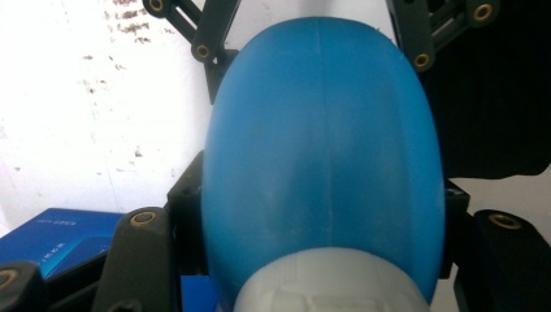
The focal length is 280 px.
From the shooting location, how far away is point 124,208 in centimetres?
32.8

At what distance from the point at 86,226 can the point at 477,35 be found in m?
0.504

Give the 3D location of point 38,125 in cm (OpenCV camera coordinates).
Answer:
(-25.1, -3.2, 29.6)

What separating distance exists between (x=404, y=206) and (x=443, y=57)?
38.1 cm

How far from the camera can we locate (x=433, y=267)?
0.067 m

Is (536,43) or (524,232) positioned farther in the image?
(536,43)

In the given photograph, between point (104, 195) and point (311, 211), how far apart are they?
0.334m

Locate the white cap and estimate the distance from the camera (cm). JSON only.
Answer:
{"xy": [332, 287], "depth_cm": 5.1}

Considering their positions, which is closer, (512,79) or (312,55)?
(312,55)

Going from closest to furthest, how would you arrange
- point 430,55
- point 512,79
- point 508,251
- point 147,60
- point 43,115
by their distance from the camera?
point 508,251 < point 430,55 < point 147,60 < point 43,115 < point 512,79

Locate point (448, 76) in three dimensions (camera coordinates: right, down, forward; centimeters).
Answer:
(22.5, -10.2, 35.9)

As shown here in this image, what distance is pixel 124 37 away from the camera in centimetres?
25.2

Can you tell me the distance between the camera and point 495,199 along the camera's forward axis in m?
0.914

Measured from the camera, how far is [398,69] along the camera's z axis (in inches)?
2.85

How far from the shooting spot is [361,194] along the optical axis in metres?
0.063

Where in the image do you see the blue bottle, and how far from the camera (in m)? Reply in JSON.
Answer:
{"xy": [325, 148], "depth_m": 0.064}

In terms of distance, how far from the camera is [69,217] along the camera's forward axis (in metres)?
0.319

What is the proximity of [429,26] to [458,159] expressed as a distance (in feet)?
1.210

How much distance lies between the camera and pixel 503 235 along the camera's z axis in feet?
0.217
